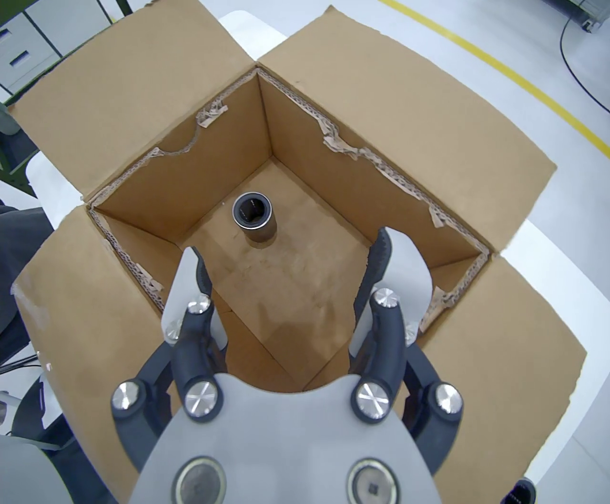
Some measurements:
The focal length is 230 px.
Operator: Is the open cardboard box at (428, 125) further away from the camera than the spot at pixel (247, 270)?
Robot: No.
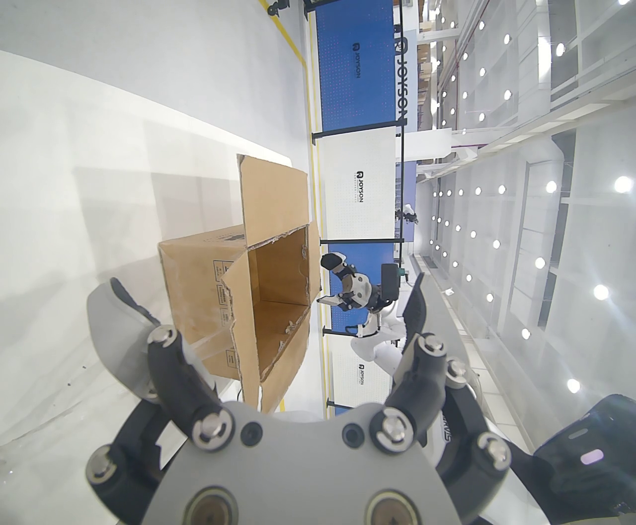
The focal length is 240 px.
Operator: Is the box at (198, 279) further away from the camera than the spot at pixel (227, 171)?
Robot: No.
